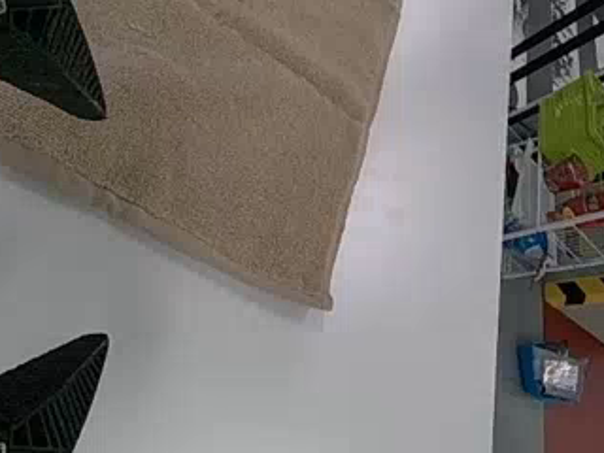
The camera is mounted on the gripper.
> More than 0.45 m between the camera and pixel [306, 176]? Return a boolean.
false
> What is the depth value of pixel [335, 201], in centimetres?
35.0
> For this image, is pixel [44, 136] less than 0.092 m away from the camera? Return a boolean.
false
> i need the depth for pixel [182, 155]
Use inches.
10.9
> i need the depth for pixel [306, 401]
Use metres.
0.286
